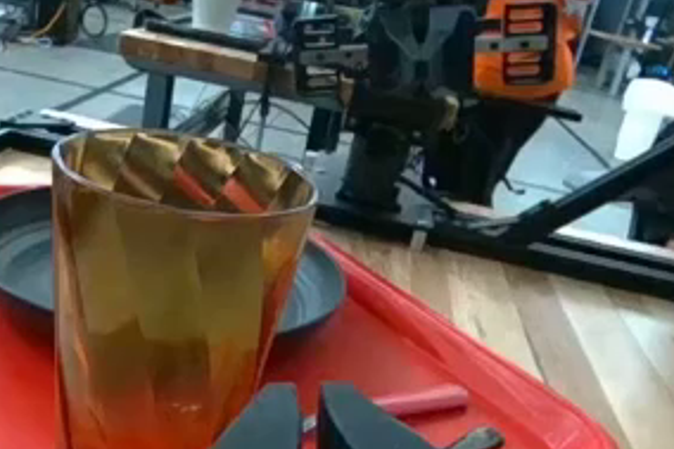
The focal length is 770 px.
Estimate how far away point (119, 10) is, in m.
5.900
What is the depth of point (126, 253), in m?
0.232
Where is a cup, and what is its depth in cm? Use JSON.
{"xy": [181, 338], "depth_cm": 24.8}
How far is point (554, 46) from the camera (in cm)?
54.8
